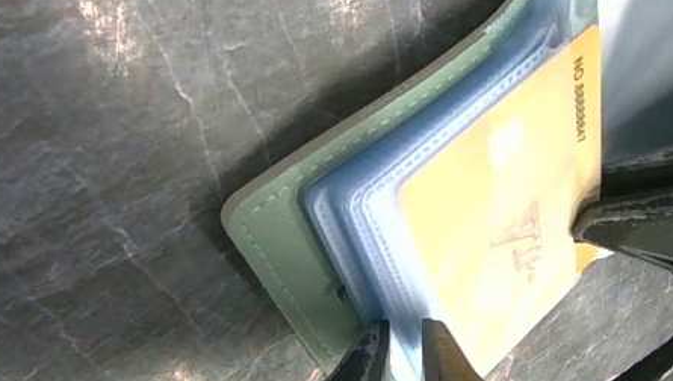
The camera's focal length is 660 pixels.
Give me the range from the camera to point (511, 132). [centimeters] 13.0 centimeters.
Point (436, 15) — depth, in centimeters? 12.3 centimeters.
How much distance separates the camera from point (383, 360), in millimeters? 114 millimeters.
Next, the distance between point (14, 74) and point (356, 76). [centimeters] 5.3 centimeters.
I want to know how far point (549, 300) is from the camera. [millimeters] 173 millimeters.
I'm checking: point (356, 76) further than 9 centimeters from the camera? Yes.
